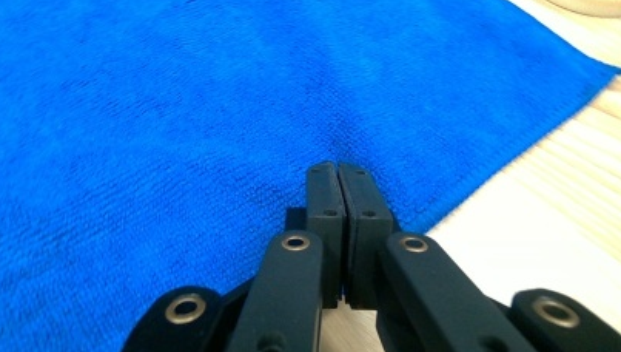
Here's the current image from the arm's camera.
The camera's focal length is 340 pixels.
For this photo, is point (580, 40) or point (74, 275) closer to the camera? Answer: Point (74, 275).
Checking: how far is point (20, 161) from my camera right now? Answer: About 13.1cm.
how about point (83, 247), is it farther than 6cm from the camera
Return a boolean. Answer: True
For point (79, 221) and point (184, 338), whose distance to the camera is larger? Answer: Point (79, 221).
